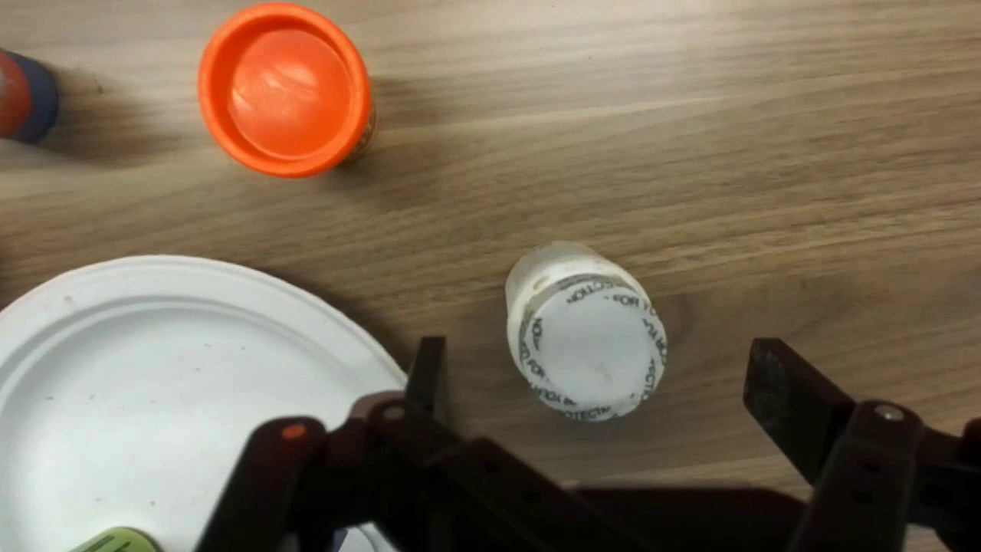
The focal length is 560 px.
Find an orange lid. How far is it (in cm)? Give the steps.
Position in the image: (284, 94)
Edge pixels: (205, 51), (363, 130)
Size in pixels = √((363 - 205)² + (130 - 51)²) = 177 px
True size ≈ 5.1 cm
Distance = focal length · true size / size in pixels = 560 · 5.1 / 177 = 16.1 cm
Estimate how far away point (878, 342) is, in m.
0.24
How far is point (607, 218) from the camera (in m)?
0.23
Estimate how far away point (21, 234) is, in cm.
23.1
